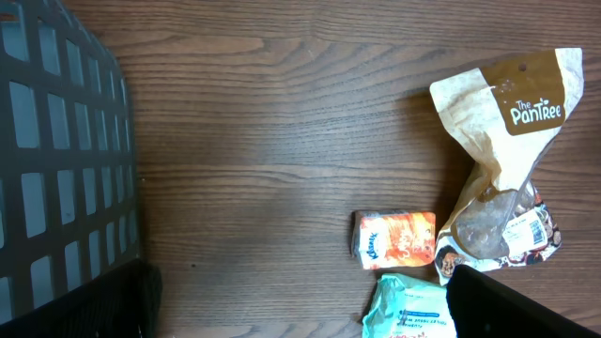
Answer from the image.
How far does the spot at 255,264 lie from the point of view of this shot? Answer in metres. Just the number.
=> 0.304
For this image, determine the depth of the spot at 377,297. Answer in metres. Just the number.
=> 0.309
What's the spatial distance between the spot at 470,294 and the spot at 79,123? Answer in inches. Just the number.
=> 7.8
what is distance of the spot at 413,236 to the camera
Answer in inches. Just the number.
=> 11.5
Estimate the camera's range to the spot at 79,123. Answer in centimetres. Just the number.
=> 16.6
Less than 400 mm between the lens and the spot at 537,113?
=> yes
